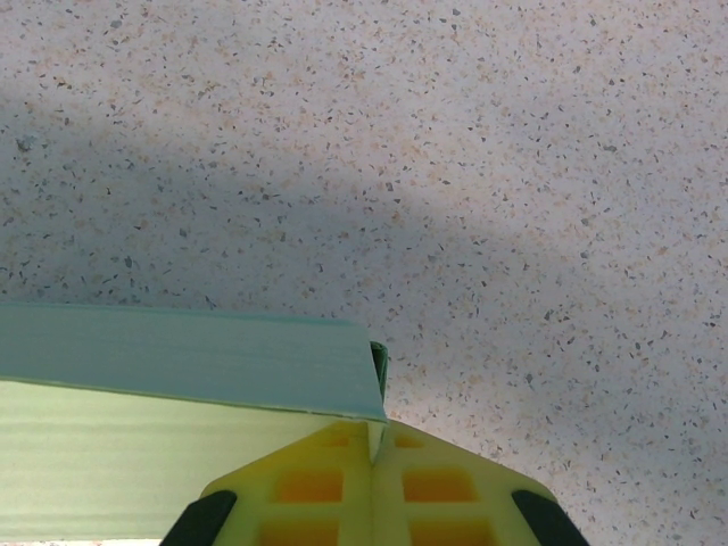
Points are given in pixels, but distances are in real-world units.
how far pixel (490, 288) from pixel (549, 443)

3.0 inches

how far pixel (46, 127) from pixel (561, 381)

10.5 inches

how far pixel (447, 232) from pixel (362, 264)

1.8 inches

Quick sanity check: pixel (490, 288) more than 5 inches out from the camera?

yes

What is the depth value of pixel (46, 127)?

8.0 inches

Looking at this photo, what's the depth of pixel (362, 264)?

8.2 inches

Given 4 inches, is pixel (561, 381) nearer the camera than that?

no

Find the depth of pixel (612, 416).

8.2 inches

